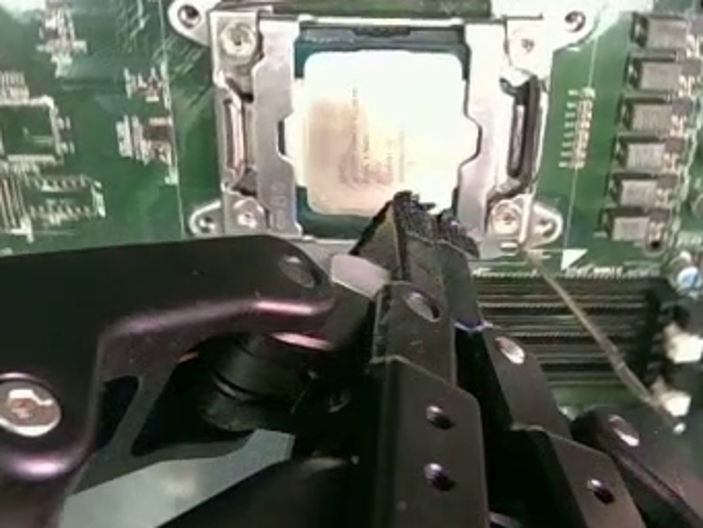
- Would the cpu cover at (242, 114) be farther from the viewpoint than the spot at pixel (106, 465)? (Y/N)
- Y
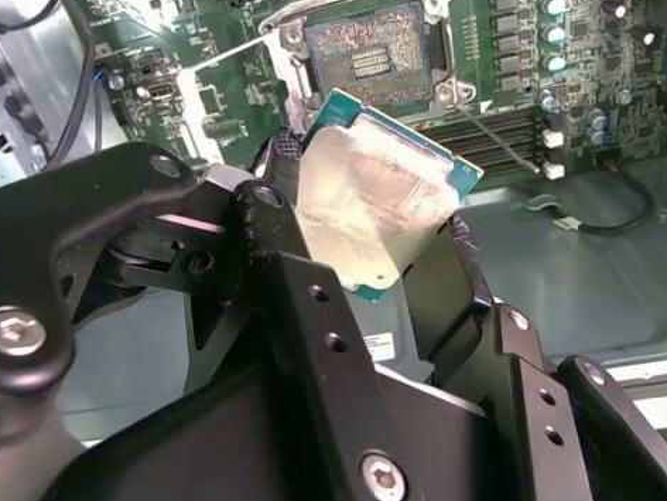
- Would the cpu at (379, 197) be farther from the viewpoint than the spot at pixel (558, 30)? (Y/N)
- N
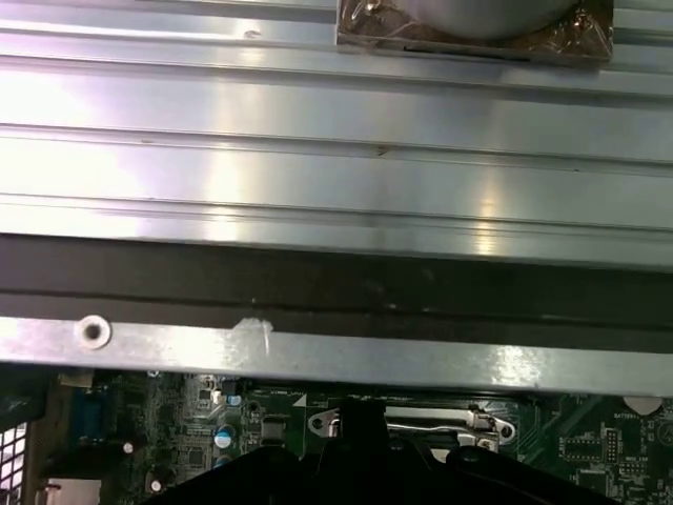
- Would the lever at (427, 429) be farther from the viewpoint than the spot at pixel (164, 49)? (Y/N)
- N
